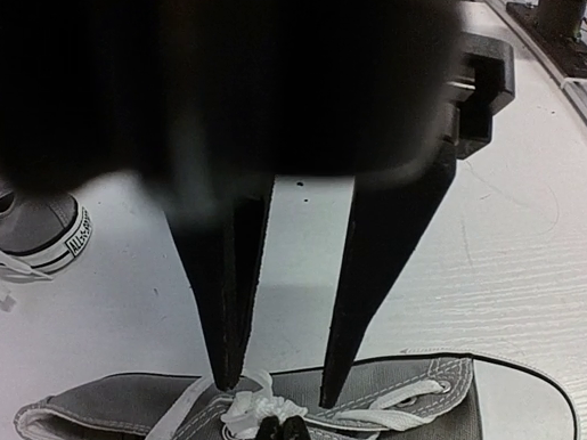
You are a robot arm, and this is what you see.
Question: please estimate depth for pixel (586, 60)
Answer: approximately 13.2 in

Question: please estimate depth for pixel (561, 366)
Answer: approximately 6.9 in

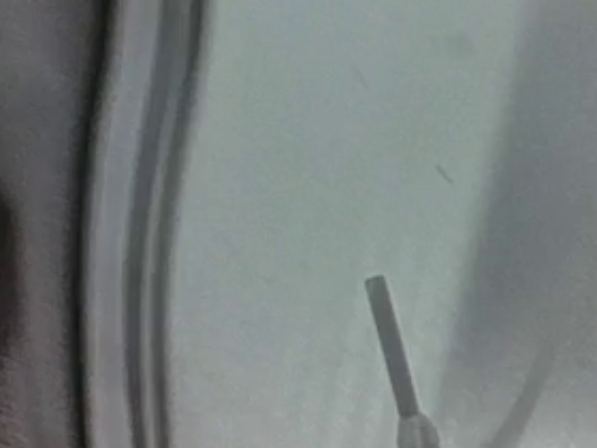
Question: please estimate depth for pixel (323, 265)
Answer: approximately 6.0 in

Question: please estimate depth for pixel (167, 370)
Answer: approximately 7.1 in

